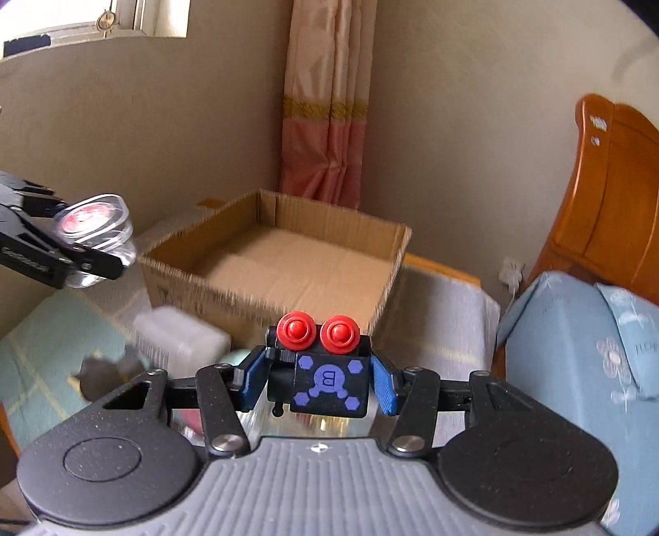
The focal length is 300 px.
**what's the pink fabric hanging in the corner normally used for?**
it's a curtain, normally used to cover a window or doorway and block light or give privacy.

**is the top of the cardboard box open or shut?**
the cardboard box is open at the top.

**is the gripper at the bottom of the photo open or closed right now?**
closed on an object

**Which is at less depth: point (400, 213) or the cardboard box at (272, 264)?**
The cardboard box at (272, 264).

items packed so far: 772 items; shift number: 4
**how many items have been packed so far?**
772 items

